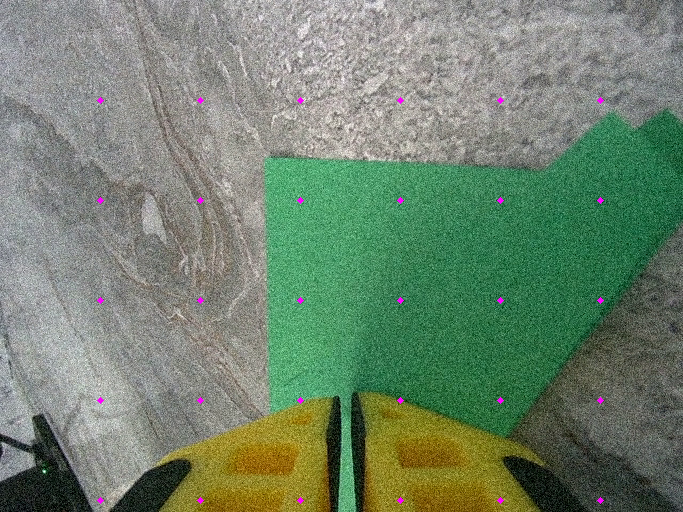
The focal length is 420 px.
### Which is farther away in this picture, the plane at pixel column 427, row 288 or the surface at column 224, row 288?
surface at column 224, row 288

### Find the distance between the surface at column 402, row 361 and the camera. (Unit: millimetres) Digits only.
83

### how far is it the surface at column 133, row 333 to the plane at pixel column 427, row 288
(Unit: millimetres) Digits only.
174

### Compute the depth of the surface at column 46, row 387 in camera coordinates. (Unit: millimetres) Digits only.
434

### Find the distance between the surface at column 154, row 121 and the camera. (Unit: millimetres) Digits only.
143

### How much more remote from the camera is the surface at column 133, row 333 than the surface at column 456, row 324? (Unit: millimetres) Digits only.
128

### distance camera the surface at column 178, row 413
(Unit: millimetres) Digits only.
179

